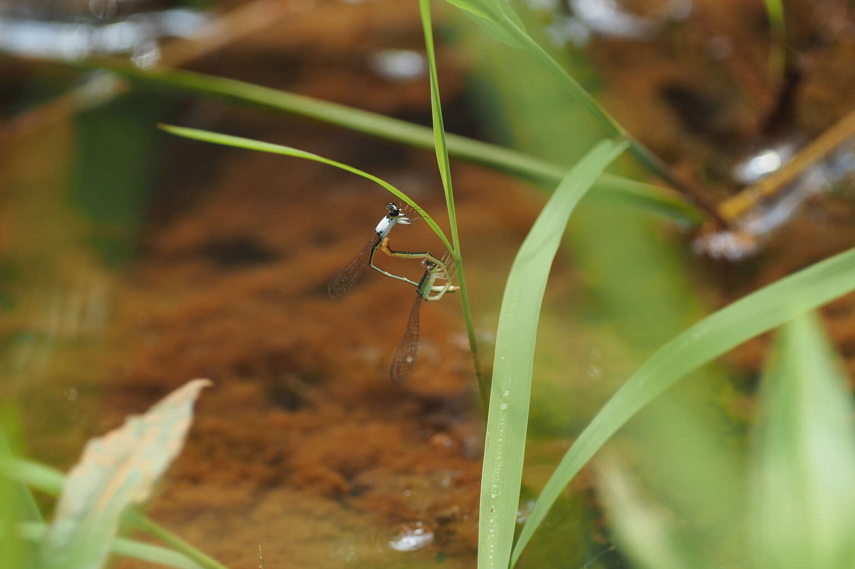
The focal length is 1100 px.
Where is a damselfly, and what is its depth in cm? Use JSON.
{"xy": [412, 326], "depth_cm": 21.4}
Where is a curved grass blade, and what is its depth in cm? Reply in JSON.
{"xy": [405, 132], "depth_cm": 20.8}
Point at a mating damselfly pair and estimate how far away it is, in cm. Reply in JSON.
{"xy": [423, 286], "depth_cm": 21.5}
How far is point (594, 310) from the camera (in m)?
0.23
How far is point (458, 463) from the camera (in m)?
0.20
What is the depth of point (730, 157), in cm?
27.5
